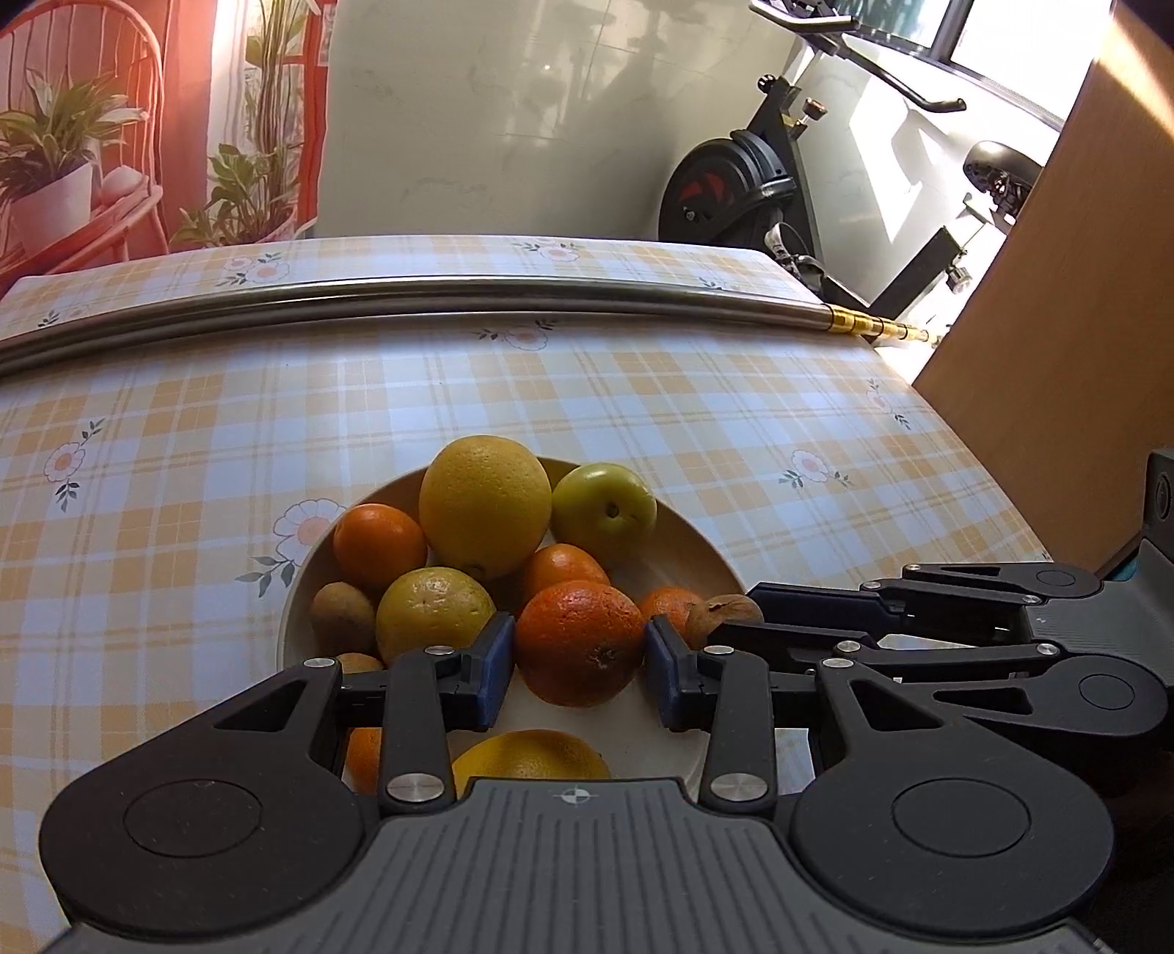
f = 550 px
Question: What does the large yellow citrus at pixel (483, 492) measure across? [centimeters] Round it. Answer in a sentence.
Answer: A gripper closing on the large yellow citrus at pixel (483, 492) needs an opening of about 5 cm.

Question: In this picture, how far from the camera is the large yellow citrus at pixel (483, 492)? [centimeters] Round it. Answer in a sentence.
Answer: The large yellow citrus at pixel (483, 492) appears at a camera distance of 21 cm.

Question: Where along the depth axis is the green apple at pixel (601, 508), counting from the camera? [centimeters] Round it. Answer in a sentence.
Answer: The green apple at pixel (601, 508) lies at roughly 23 cm from the camera.

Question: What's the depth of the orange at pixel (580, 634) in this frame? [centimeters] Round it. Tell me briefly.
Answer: The depth of the orange at pixel (580, 634) is 14 cm.

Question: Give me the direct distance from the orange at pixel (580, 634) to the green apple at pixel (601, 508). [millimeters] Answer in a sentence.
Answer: The estimated distance from the green apple at pixel (601, 508) to the orange at pixel (580, 634) is 95 mm.

